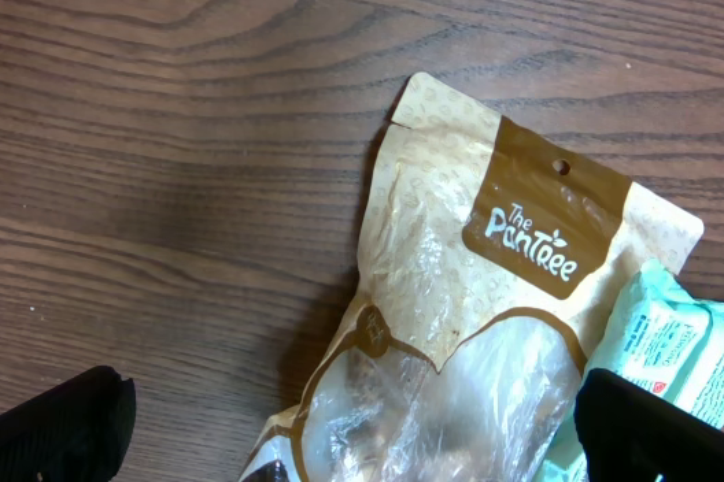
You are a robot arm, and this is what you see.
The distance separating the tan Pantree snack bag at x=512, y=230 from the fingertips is 119 mm.
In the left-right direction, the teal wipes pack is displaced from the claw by 143 mm to the right.
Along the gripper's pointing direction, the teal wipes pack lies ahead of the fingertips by 72 mm.
